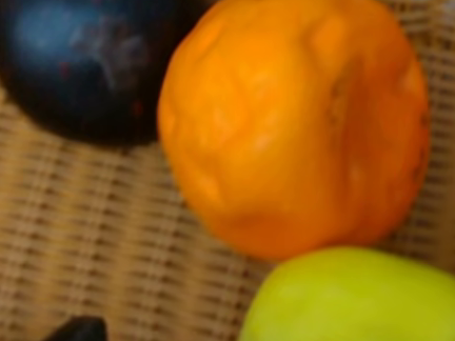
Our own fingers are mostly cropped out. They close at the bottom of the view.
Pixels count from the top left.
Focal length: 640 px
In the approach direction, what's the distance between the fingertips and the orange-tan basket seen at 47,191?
0.109 metres
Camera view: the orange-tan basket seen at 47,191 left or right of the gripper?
left
